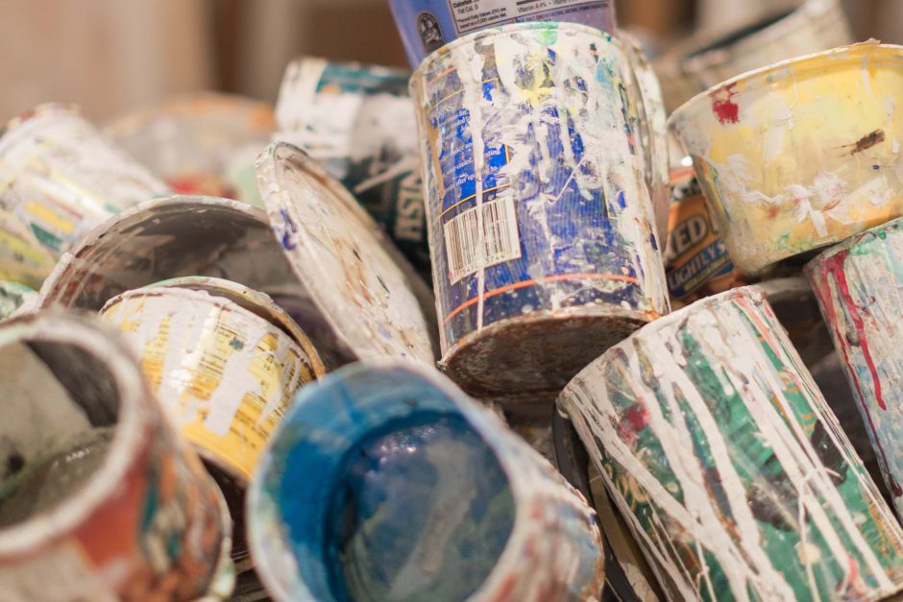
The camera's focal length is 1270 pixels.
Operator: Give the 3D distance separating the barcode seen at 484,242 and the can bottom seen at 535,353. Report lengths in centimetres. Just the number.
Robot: 5.9
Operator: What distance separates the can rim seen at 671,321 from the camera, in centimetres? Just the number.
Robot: 51.8
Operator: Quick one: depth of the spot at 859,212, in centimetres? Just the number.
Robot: 54.6
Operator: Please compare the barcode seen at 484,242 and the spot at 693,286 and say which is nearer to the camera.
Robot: barcode seen at 484,242
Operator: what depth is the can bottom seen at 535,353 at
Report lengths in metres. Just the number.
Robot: 0.561
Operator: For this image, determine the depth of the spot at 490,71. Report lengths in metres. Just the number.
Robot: 0.556
